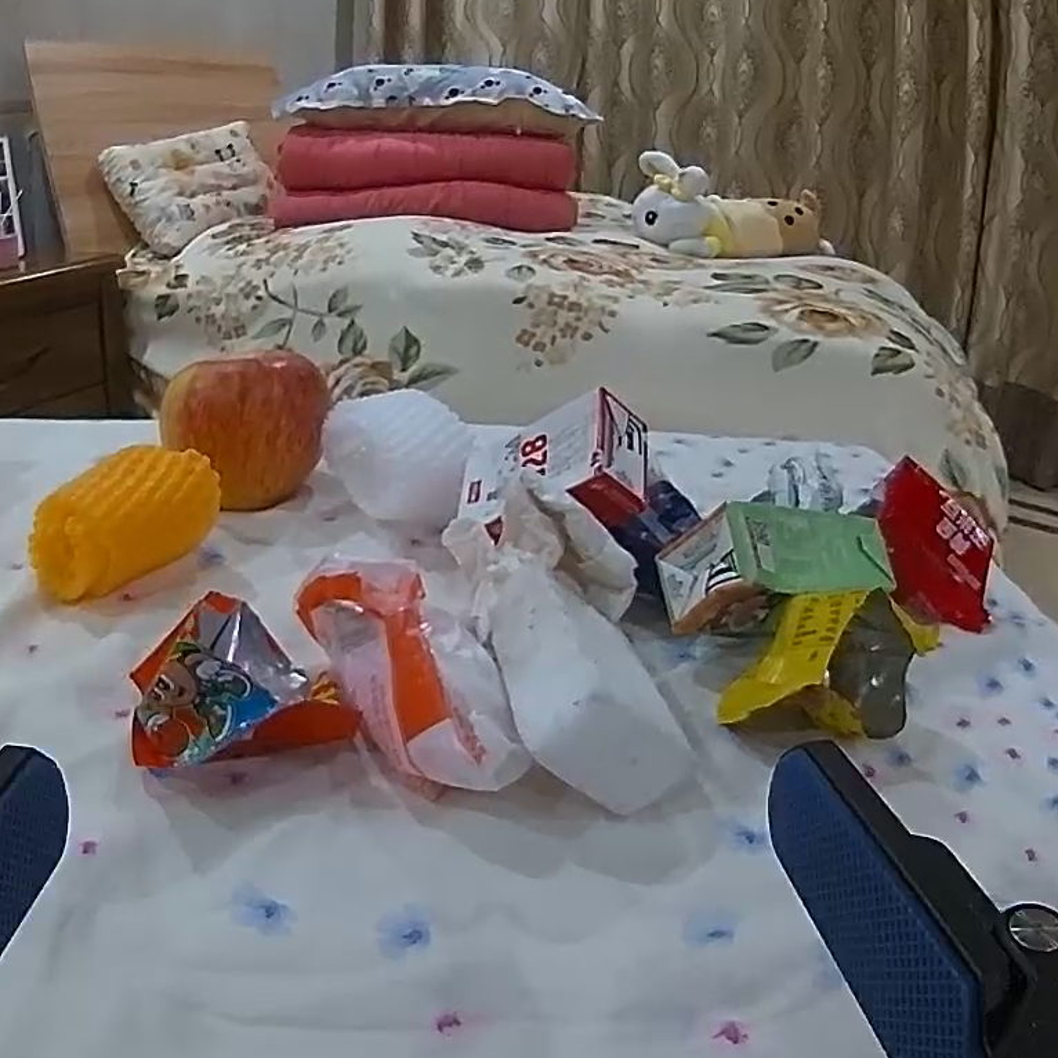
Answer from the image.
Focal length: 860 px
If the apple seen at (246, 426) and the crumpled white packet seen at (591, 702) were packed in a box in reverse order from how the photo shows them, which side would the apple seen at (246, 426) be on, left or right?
right
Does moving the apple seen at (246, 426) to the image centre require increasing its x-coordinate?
yes
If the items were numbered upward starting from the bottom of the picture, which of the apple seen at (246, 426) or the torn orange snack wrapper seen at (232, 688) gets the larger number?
the apple
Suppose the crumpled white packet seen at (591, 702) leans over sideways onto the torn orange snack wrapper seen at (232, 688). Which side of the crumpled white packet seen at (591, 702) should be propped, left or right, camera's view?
left
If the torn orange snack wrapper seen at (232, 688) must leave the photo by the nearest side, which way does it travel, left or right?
left
